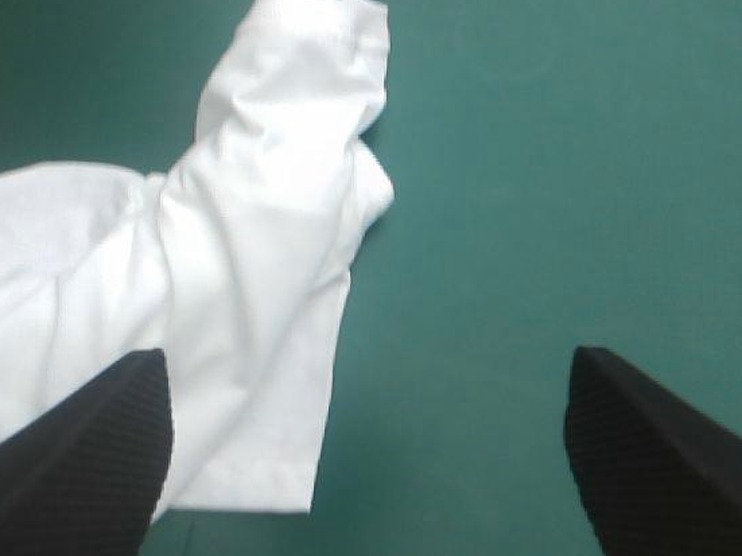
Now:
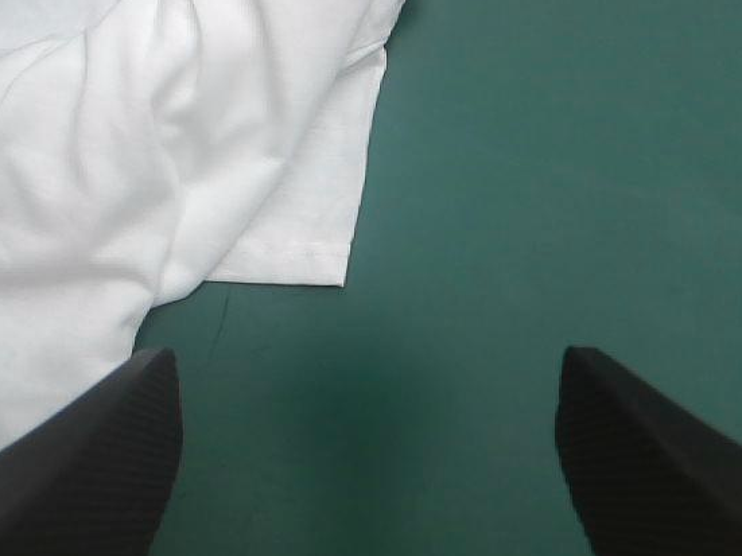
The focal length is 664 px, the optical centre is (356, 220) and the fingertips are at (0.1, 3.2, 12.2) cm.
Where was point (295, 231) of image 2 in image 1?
[261, 452]
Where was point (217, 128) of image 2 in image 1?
[185, 363]
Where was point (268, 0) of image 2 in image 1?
[237, 248]
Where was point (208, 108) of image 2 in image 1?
[176, 345]
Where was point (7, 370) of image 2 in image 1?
out of view
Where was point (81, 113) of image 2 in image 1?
[51, 363]
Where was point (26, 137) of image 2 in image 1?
out of view
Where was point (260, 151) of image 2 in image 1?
[227, 379]
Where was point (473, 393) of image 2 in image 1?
out of view
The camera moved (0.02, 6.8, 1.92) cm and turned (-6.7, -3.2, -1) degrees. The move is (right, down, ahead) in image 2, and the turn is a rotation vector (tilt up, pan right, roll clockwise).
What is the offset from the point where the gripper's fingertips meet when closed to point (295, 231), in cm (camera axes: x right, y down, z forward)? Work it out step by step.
In image 1: (261, 452)
Lens distortion: small
With the camera's turn undone = (261, 452) rotated by (6.7, 3.2, 1) degrees = (298, 365)
Disparity in y = 365 - 231 = 134 px
Pixels from centre = 365 - 220 = 145 px
Depth = (focal length * move down - pixels from centre * move ahead) / disparity = (664 * 6.8 - 145 * 1.92) / 134 = (4515.2 - 278.4) / 134 = 4236.8 / 134 = 31.6 cm
Right of the camera = (x - centre x) * depth / focal length = (295 - 356) * 31.6 / 664 = -2.9 cm
Down from the camera = (y - centre y) * depth / focal length = (231 - 220) * 31.6 / 664 = 0.5 cm
Offset = (right, down, depth) - fingertips = (-2.9, 0.5, 31.6) - (0.1, 3.2, 12.2) = (-3.0, -2.7, 19.4) cm
Between the fingers? no
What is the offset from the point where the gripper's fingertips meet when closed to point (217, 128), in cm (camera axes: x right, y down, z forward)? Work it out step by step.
In image 1: (185, 363)
Lens distortion: small
With the camera's turn undone = (185, 363) rotated by (6.7, 3.2, 1) degrees = (225, 280)
Disparity in y = 280 - 128 = 152 px
Pixels from centre = 280 - 220 = 60 px
Depth = (focal length * move down - pixels from centre * move ahead) / disparity = (664 * 6.8 - 60 * 1.92) / 152 = (4515.2 - 115.2) / 152 = 4400 / 152 = 28.9 cm
Right of the camera = (x - centre x) * depth / focal length = (217 - 356) * 28.9 / 664 = -6.0 cm
Down from the camera = (y - centre y) * depth / focal length = (128 - 220) * 28.9 / 664 = -4.0 cm
Offset = (right, down, depth) - fingertips = (-6.0, -4.0, 28.9) - (0.1, 3.2, 12.2) = (-6.1, -7.2, 16.7) cm
Between the fingers? no
